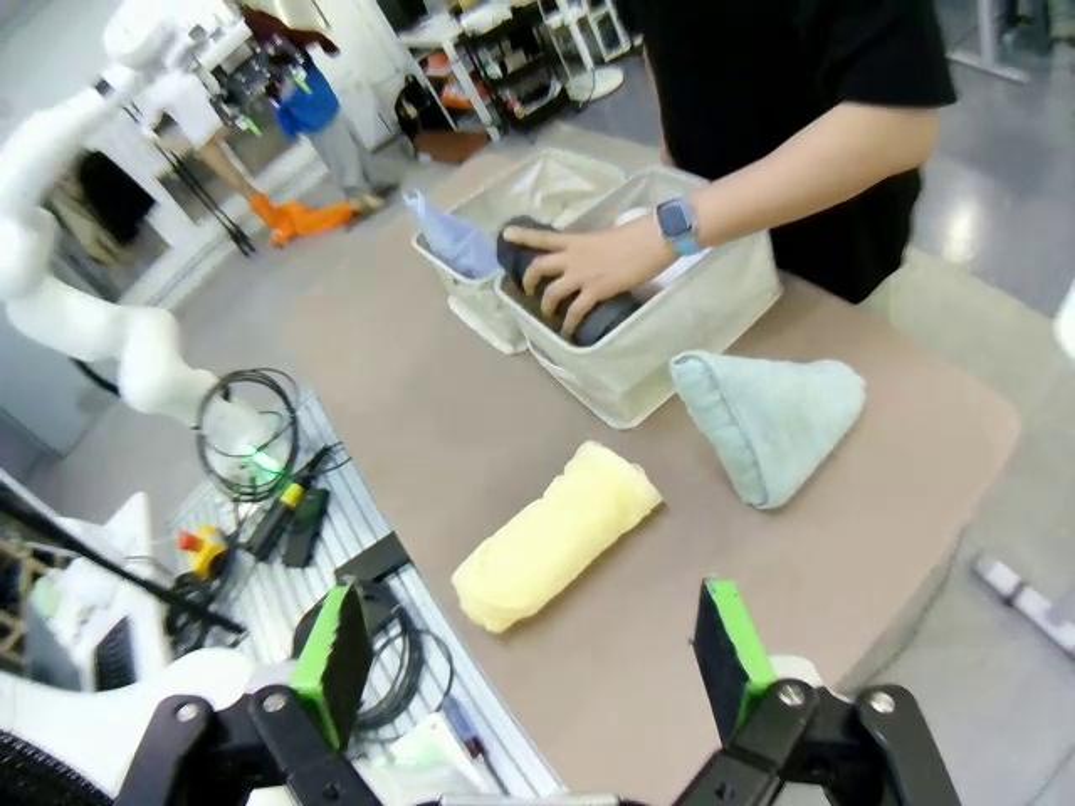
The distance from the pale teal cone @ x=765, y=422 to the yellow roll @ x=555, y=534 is 8.9 in.
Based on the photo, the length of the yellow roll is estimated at 8.8 in.
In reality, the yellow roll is 3.4 in wide.
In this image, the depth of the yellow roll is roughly 23.0 in.
